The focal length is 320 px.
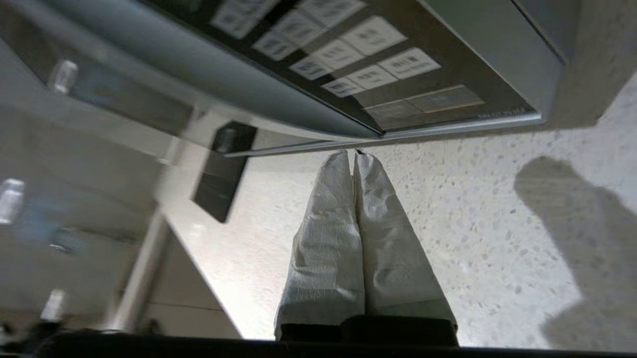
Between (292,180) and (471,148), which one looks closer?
(471,148)

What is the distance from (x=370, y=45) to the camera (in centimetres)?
12.2

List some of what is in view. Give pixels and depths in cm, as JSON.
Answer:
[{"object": "button panel", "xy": [355, 56], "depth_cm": 13.2}, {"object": "speckled counter", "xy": [472, 223], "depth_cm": 17.4}, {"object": "microwave", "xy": [448, 59], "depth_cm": 11.6}]

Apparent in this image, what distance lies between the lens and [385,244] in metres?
0.086

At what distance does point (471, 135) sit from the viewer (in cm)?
19.2

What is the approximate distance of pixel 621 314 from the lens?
0.117 metres

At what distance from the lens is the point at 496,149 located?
0.176 meters

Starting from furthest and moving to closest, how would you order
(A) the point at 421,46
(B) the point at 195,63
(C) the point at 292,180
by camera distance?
(C) the point at 292,180 > (B) the point at 195,63 > (A) the point at 421,46

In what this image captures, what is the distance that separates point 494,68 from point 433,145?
0.335ft

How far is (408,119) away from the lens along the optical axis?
0.180 metres

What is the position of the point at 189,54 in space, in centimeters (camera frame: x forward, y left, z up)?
(15.3, 6.3, 6.0)

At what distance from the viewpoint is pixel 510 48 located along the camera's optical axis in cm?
11.8

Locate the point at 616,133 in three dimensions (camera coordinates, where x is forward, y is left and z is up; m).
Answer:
(0.134, -0.124, 0.019)

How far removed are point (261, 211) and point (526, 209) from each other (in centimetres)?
32.1

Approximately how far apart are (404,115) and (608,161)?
0.297 ft

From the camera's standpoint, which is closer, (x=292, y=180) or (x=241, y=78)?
(x=241, y=78)

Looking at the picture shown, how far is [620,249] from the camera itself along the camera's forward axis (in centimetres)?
12.3

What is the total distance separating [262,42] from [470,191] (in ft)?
0.443
